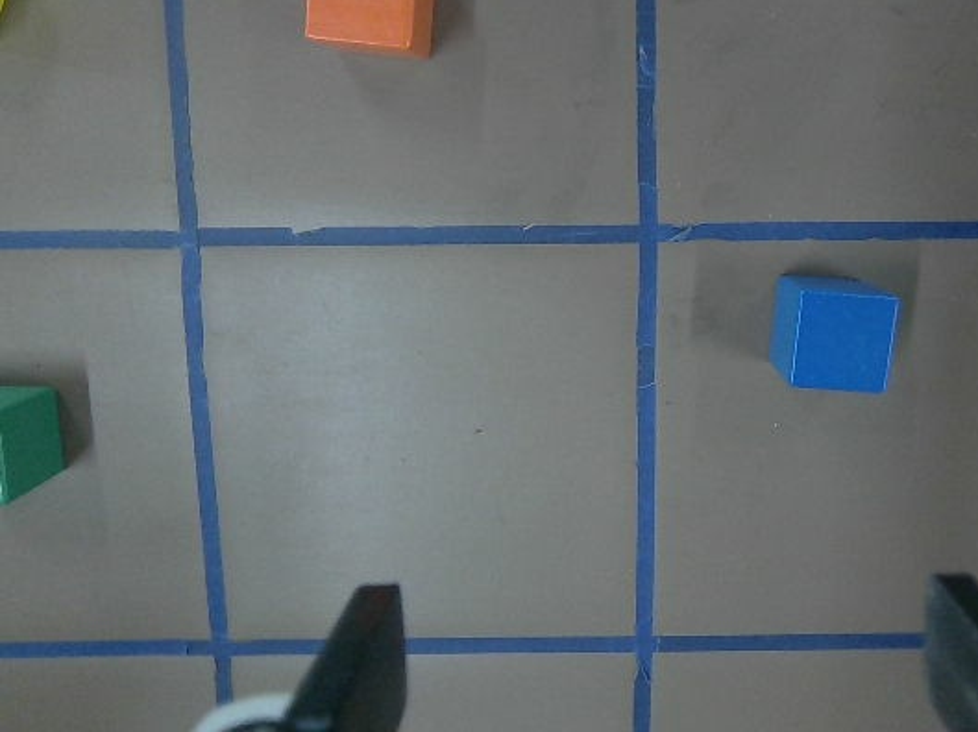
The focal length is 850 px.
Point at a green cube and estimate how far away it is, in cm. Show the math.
Pixel: (30, 431)
Edge pixels: (32, 387), (32, 488)
Span in pixels = 488 − 387 = 101 px
Physical span ≈ 5.4 cm
Distance from the camera = focal length × physical span ÷ span in pixels = 850 × 5.4 ÷ 101 = 45.4 cm
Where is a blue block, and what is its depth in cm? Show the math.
Pixel: (836, 324)
Edge pixels: (772, 329), (894, 339)
Span in pixels = √((894 − 772)² + (339 − 329)²) = 122 px
Physical span ≈ 6.2 cm
Distance from the camera = focal length × physical span ÷ span in pixels = 850 × 6.2 ÷ 122 = 43.2 cm
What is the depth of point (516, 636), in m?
0.498
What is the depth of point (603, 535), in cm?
48.7
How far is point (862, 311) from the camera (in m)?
0.420
